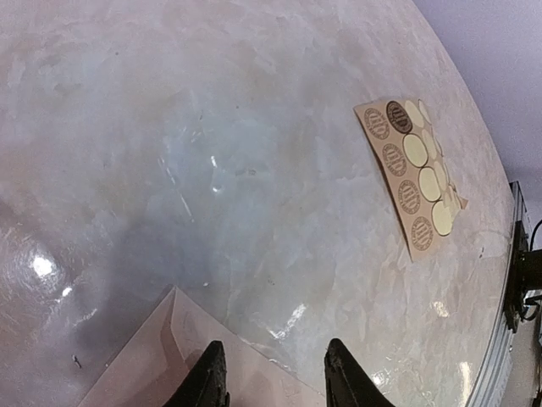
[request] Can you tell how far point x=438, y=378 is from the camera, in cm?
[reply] About 18.9 cm
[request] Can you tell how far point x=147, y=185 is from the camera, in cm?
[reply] About 11.0 cm
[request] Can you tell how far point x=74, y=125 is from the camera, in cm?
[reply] About 9.7 cm
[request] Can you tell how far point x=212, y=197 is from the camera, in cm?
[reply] About 12.3 cm
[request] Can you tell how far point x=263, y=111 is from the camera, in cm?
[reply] About 14.8 cm
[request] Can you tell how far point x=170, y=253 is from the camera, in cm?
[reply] About 10.9 cm
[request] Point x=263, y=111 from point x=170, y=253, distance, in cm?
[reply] About 8.4 cm
